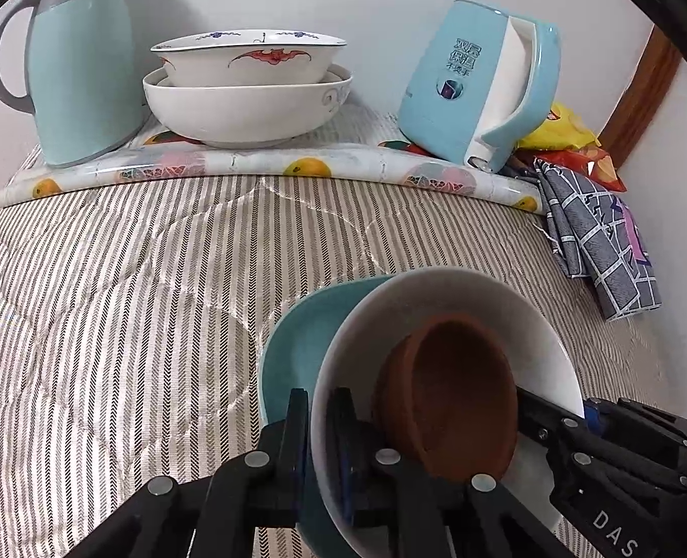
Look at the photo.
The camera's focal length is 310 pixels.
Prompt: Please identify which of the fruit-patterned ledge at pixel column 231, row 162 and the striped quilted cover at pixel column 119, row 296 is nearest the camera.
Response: The striped quilted cover

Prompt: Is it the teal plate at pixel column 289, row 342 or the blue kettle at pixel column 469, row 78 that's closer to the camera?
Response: The teal plate

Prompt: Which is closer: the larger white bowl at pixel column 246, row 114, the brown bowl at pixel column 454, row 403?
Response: The brown bowl

